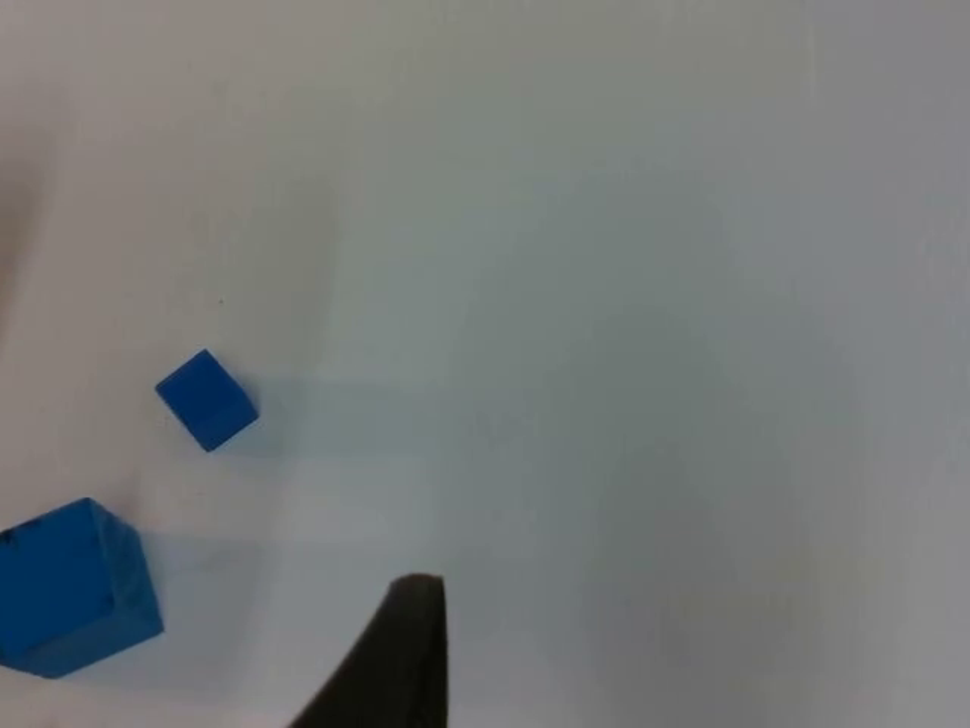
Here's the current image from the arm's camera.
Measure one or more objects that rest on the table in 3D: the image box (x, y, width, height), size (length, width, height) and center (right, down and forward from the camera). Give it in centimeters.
blue cube: [156, 350, 102, 102], [3.6, 2.9, 2.9], [-12.5, 2.1, 42.6] cm

